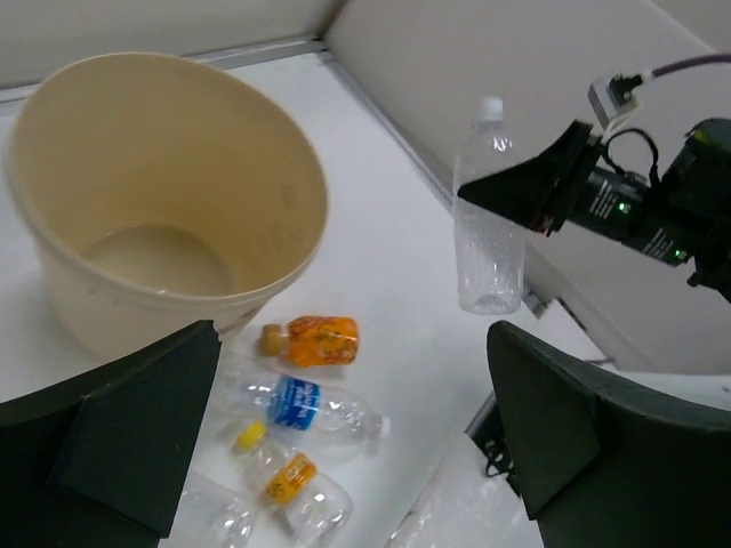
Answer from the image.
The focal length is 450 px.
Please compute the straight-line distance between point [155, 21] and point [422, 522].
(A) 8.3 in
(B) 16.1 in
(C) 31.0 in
C
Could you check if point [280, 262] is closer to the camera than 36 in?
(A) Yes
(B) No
A
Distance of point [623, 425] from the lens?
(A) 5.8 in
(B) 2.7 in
B
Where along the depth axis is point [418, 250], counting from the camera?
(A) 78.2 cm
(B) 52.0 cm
A
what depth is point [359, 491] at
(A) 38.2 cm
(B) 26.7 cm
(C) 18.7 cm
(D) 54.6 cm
D
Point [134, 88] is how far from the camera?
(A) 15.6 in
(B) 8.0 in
A
